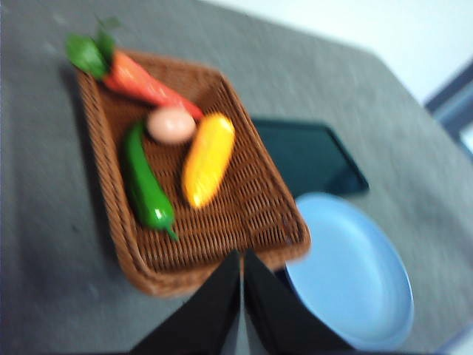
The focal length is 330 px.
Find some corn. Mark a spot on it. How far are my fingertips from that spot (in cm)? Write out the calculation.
Where the fingertips would meet: at (244, 258), depth ≈ 12.3 cm
Corn: at (209, 155), depth ≈ 36.9 cm
Forward = object depth − fingertip depth = 36.9 − 12.3 = 24.6 cm
Right of the fingertips ≈ -3.7 cm
Down from the fingertips ≈ -5.4 cm
Total distance = √(forward² + right² + down²) = √(24.6² + (-3.7)² + (-5.4)²) = 25.5 cm
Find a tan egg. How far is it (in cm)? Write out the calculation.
Pixel: (170, 125)
Opposite edges: (147, 125), (195, 125)
Size in pixels = 195 − 147 = 48 px
Actual size ≈ 5.6 cm
Depth = focal length × actual size ÷ size in pixels = 330 × 5.6 ÷ 48 = 38.5 cm
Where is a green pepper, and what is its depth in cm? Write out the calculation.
Pixel: (151, 205)
Opposite edges: (128, 190), (157, 181)
Size in pixels = √((157 − 128)² + (190 − 181)²) = 30 px
Actual size ≈ 2.9 cm
Depth = focal length × actual size ÷ size in pixels = 330 × 2.9 ÷ 30 = 31.9 cm
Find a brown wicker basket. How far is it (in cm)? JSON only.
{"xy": [252, 214], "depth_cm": 39.3}
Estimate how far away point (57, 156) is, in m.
0.347
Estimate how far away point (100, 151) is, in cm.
29.9
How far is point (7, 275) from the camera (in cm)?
26.5
